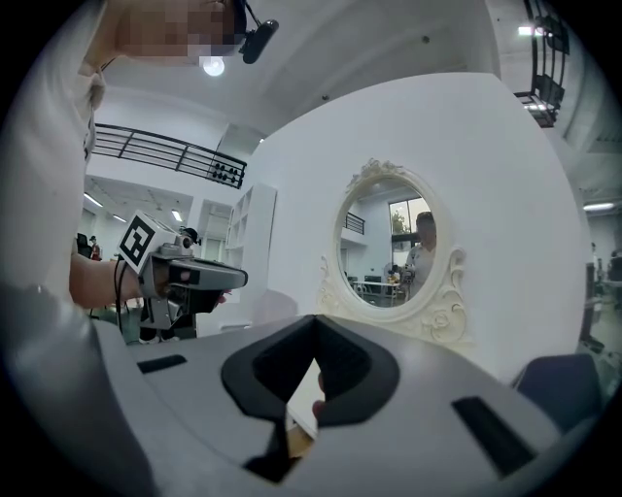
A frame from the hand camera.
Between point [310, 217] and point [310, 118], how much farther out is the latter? 0.31 metres
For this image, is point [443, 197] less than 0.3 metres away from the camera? no
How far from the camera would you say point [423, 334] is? 0.38 metres
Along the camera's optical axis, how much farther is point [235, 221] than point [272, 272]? 0.44 metres
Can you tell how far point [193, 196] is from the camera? 2.52 metres
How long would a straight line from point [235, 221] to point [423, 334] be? 1.97 metres
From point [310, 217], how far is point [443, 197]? 0.71 metres
